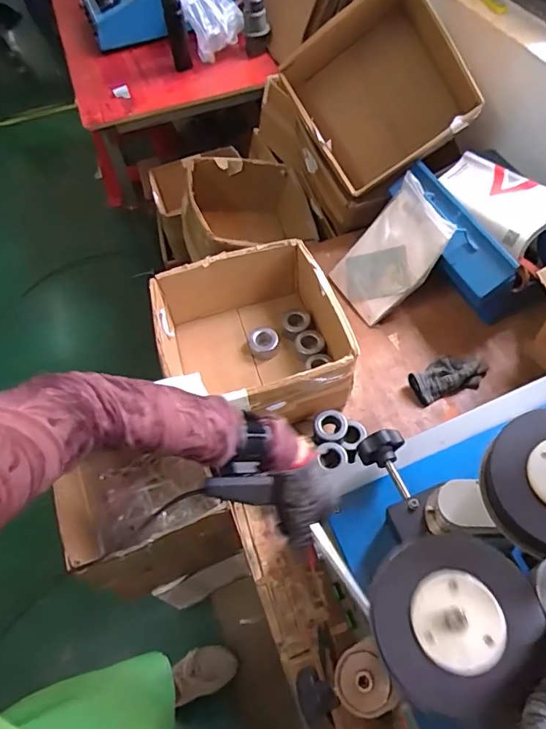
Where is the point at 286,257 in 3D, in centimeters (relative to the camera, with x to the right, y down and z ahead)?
(2.9, -21.8, 99.6)

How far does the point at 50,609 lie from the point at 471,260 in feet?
4.397

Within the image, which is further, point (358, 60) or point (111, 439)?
point (358, 60)

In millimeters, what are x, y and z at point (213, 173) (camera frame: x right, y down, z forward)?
(-172, -550, 1402)

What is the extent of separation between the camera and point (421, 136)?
3.879 feet

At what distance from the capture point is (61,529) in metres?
0.879

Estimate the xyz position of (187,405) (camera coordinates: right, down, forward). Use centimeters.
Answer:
(-8.0, 3.8, 45.8)

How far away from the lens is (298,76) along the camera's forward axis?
1148 millimetres

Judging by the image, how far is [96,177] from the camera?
2.246m

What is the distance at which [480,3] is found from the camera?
108.6cm

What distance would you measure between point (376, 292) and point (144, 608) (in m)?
1.052

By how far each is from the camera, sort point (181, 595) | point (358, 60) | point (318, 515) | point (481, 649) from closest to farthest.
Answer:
1. point (481, 649)
2. point (318, 515)
3. point (358, 60)
4. point (181, 595)

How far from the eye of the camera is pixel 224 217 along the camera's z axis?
152.3cm

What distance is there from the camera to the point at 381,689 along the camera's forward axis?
466 millimetres

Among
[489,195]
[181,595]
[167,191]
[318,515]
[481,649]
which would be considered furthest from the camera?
[167,191]

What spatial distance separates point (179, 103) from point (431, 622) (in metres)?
1.594

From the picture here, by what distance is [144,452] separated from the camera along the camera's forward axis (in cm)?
116.0

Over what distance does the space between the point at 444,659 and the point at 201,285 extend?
791 mm

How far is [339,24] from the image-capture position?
999 mm

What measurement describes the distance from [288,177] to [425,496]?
1119 mm

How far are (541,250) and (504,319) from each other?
16.8cm

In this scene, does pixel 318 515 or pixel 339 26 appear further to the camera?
pixel 339 26

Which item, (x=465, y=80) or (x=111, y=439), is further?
(x=465, y=80)
